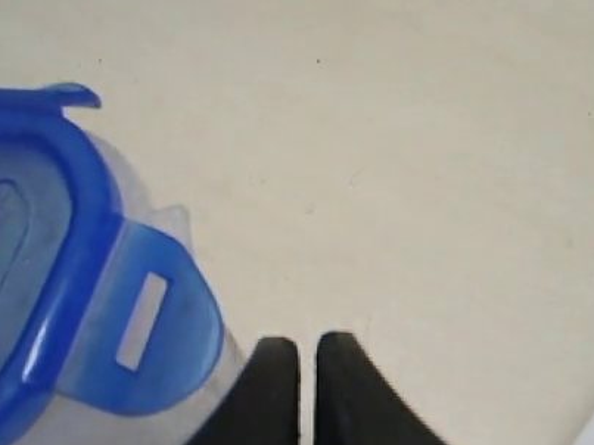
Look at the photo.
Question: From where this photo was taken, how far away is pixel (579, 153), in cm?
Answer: 33.7 cm

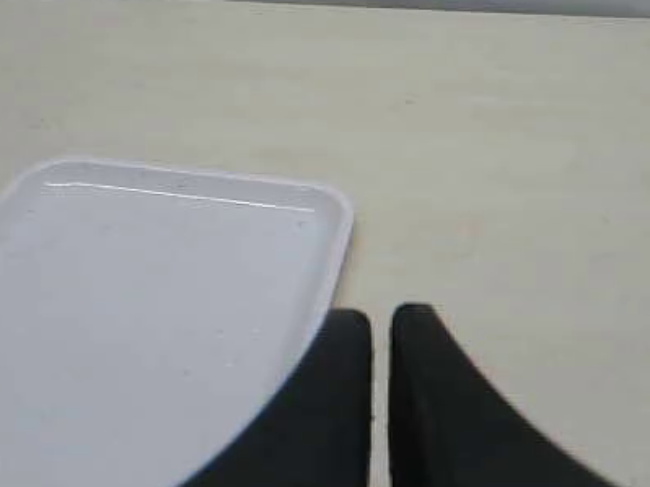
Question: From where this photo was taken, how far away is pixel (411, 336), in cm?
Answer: 10.4 cm

